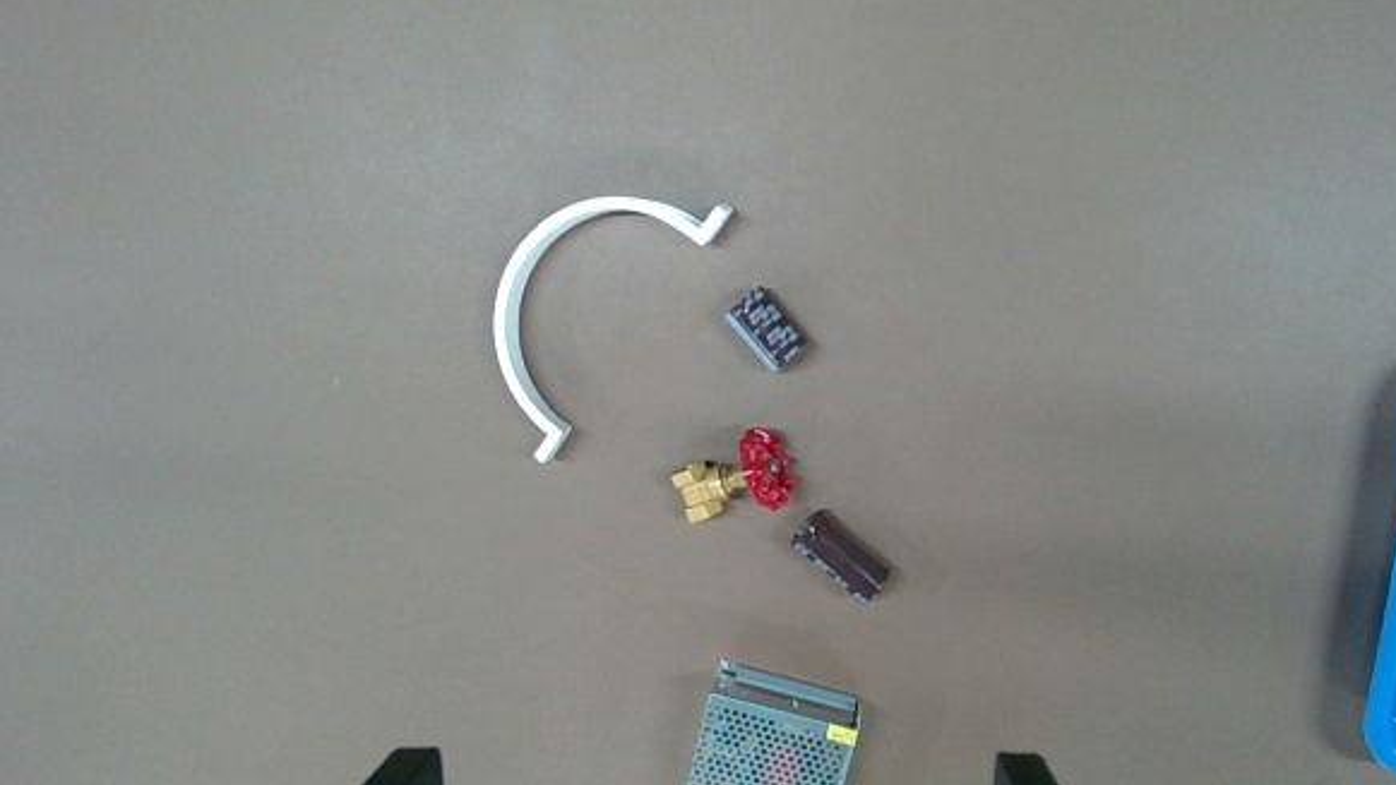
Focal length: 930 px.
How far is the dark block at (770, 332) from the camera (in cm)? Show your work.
True span ≈ 5.1 cm
Edge pixels: (740, 298), (796, 361)
Span in pixels = sqrt((796 - 740)^2 + (361 - 298)^2) = 84 px
Distance from the camera = focal length * true span / span in pixels = 930 * 5.1 / 84 = 56.5 cm
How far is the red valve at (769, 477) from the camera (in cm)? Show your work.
True span ≈ 5.2 cm
Edge pixels: (756, 429), (779, 510)
Span in pixels = sqrt((779 - 756)^2 + (510 - 429)^2) = 84 px
Distance from the camera = focal length * true span / span in pixels = 930 * 5.2 / 84 = 57.6 cm
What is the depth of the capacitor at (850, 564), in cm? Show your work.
True span ≈ 6.5 cm
Edge pixels: (803, 522), (880, 590)
Span in pixels = sqrt((880 - 803)^2 + (590 - 522)^2) = 103 px
Distance from the camera = focal length * true span / span in pixels = 930 * 6.5 / 103 = 58.7 cm
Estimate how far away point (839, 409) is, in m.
0.60
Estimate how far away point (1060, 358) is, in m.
0.58
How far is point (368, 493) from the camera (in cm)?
63.7
